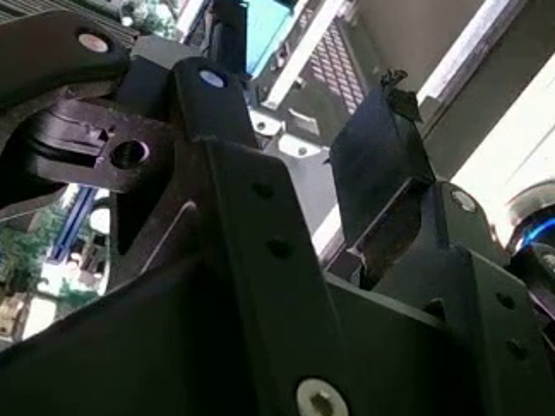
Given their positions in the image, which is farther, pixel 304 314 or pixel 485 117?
pixel 485 117

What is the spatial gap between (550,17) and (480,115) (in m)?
0.037

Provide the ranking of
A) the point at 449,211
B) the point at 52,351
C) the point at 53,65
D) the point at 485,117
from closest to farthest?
the point at 52,351
the point at 53,65
the point at 449,211
the point at 485,117

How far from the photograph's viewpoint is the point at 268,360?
0.222 ft

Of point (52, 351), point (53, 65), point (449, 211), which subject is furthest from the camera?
point (449, 211)

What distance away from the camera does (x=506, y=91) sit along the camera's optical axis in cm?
21.4

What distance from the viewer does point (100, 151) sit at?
0.341ft

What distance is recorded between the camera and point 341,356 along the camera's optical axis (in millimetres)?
73

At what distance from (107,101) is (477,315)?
2.39 inches

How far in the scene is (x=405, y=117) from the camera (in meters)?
0.144

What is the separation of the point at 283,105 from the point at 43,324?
0.291m

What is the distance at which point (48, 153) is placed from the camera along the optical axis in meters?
0.101

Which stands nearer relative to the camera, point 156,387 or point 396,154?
point 156,387

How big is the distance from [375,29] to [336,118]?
9.3 cm

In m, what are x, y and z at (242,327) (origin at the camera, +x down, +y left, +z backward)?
(0.012, 0.004, -0.071)

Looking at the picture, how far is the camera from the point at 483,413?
78 mm

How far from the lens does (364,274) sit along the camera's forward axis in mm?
133

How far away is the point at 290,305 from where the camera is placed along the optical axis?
75 millimetres

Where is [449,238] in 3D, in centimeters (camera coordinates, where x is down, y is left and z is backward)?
(0.5, -2.8, -11.1)

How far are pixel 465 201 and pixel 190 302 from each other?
0.065 m

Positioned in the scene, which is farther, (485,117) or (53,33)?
(485,117)

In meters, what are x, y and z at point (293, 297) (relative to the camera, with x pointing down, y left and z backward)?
(0.010, -0.002, -0.077)

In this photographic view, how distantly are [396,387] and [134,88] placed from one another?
0.059 metres
